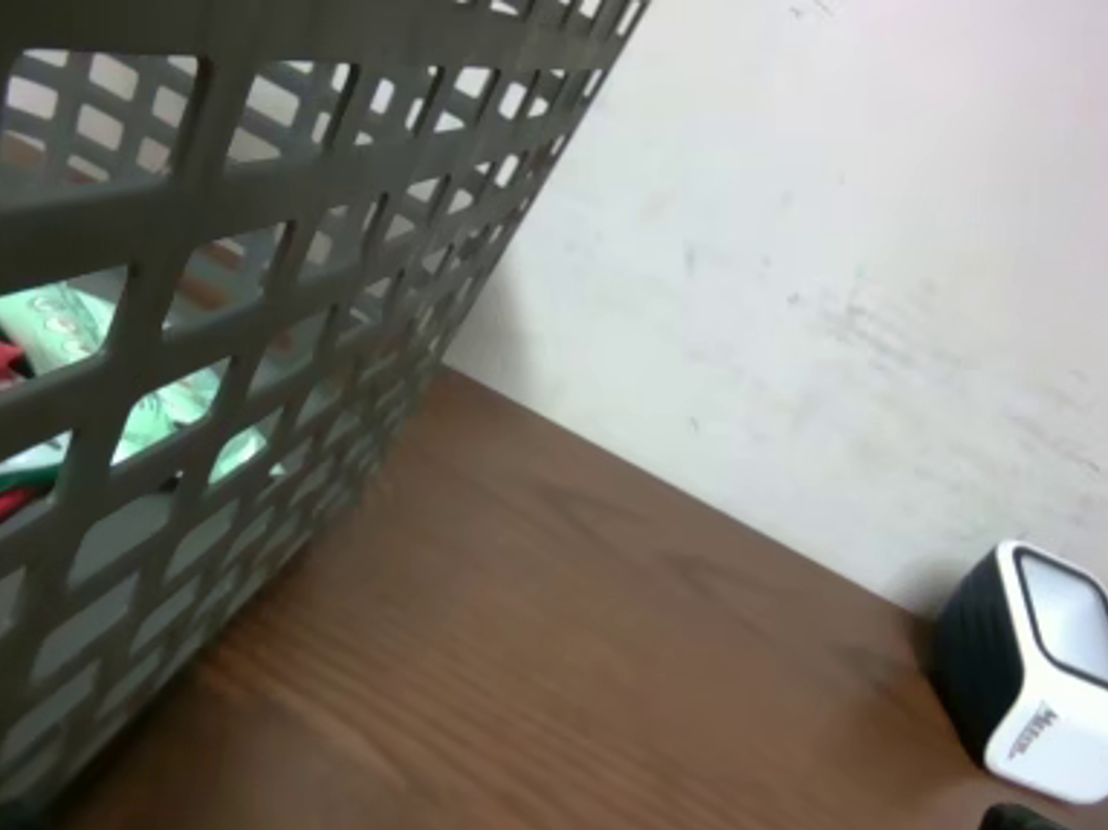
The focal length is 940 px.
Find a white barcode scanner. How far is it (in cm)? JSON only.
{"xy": [1034, 675], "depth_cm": 47.6}
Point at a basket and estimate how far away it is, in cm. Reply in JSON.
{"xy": [82, 160], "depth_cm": 40.4}
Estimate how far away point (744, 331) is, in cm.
57.2
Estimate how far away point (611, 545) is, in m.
0.522
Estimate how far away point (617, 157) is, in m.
0.544
